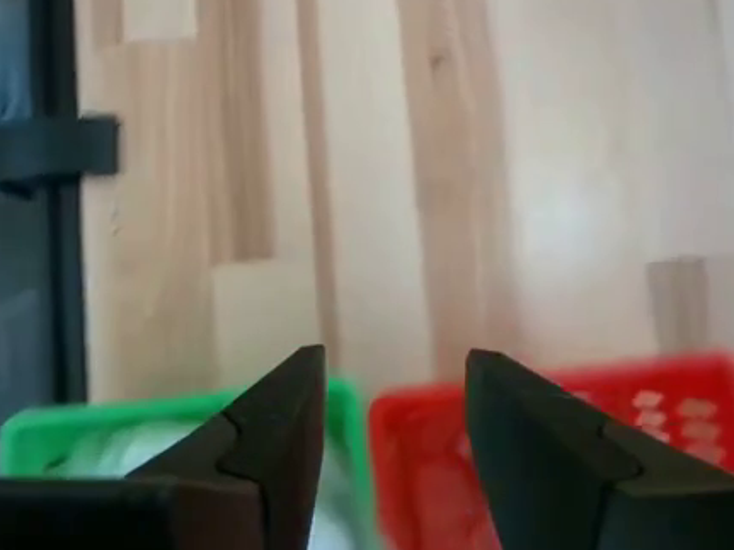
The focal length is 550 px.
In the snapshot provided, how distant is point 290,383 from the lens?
0.085 meters

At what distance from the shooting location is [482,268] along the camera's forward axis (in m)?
0.226

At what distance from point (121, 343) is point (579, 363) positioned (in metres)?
0.186

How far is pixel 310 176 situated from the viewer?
0.230 meters

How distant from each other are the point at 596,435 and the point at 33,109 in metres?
0.254

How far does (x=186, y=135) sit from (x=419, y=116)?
0.099 m

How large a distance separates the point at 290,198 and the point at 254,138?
0.030 metres

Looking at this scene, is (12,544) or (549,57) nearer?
(12,544)

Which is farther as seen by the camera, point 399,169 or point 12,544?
point 399,169

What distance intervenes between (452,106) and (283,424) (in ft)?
0.625

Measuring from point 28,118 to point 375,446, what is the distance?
0.197 metres

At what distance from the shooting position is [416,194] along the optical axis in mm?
229

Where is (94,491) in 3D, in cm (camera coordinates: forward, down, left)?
(3.5, 1.4, 1.8)

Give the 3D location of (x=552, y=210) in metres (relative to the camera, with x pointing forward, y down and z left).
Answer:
(0.229, -0.027, -0.076)

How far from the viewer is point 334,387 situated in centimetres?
16.7

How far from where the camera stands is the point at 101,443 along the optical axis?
0.171 m

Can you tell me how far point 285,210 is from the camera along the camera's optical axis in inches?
9.00

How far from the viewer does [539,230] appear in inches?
8.97

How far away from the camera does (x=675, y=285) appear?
226 millimetres

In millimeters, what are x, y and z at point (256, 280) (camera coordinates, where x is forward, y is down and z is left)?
(226, 2, 46)
